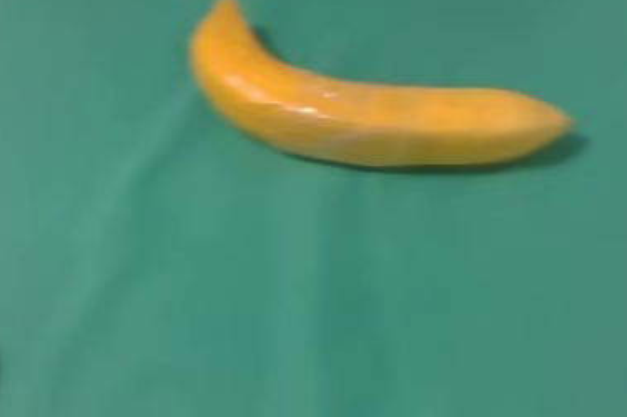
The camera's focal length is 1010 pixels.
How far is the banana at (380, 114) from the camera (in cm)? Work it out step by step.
Actual size: about 15.6 cm
Opposite edges: (191, 52), (513, 159)
Size in the image = sqrt((513 - 191)^2 + (159 - 52)^2) = 339 px
Depth = focal length * actual size / size in the image = 1010 * 15.6 / 339 = 46.5 cm
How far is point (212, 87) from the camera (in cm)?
47.0
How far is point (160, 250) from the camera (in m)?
0.439
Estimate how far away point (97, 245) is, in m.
0.442
